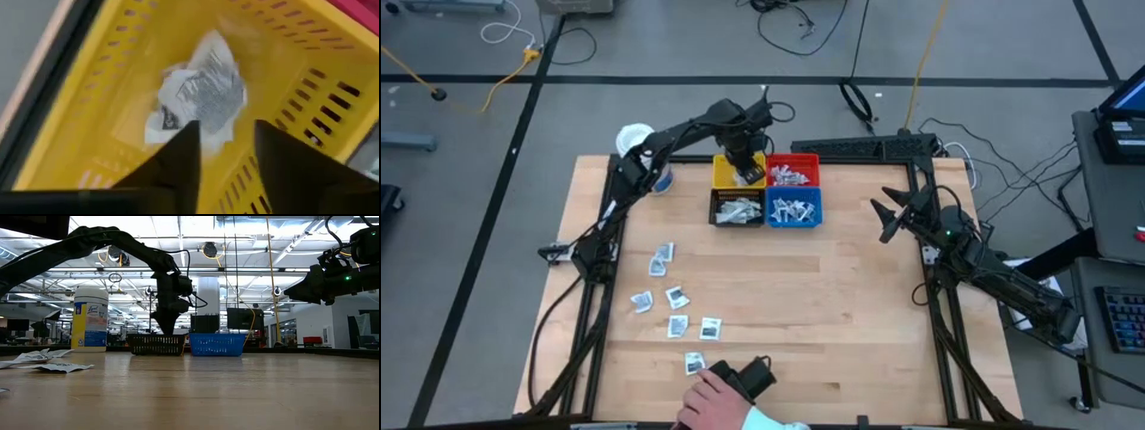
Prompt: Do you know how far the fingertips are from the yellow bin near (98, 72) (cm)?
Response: 5.7

